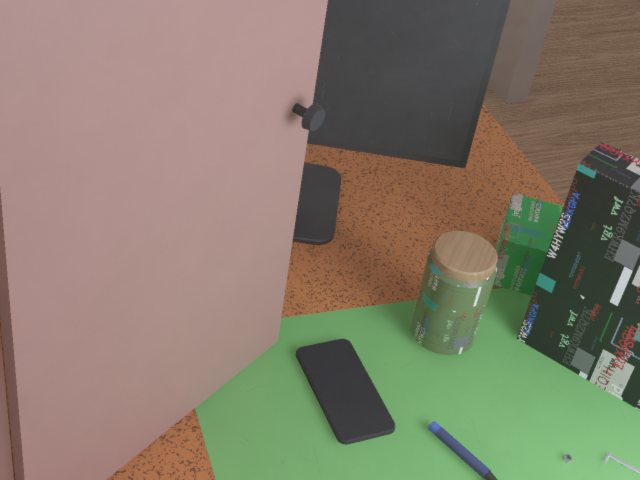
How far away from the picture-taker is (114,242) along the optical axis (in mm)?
936

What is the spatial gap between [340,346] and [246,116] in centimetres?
40.9

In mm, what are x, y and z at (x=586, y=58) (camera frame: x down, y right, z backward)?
(-551, 809, -3317)

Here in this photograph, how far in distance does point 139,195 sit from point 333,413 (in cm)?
42.5

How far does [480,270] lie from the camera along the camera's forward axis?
125.9cm

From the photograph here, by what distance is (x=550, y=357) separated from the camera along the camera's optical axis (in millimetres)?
1362

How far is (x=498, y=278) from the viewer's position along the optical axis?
1443 millimetres

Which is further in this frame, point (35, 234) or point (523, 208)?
point (523, 208)

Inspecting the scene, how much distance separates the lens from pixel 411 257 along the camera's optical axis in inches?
58.14

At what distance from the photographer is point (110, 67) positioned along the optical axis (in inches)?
32.15

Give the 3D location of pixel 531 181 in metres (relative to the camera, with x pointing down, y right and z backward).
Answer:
(-0.088, 0.318, -1.642)

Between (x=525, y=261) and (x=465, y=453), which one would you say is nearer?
(x=465, y=453)

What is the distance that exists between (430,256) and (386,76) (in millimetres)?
247

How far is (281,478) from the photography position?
117.6 centimetres

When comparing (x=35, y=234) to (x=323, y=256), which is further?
(x=323, y=256)

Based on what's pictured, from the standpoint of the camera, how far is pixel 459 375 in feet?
4.34

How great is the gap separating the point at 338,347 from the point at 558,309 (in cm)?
26.9
